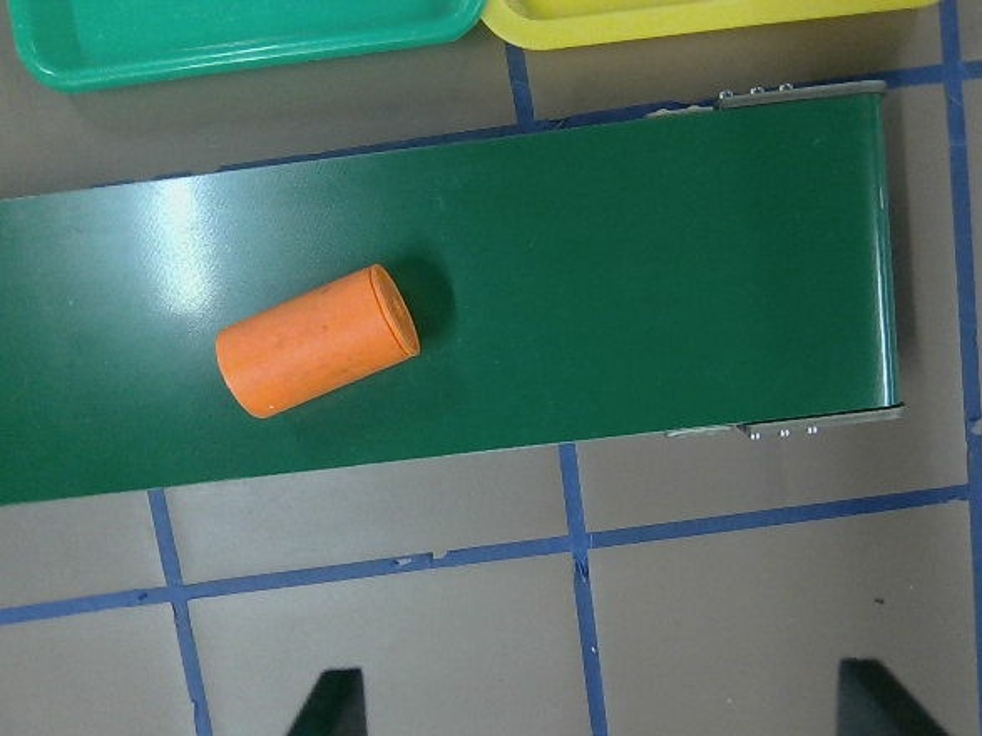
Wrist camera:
### what sideways move puts the gripper in line with the orange cylinder (centimetres)?
10.0 cm left.

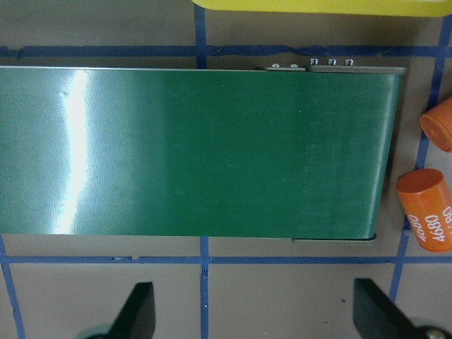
### what sideways move puts the gripper in line with the orange cylinder at [422, 191] (centimetres)?
18.3 cm right.

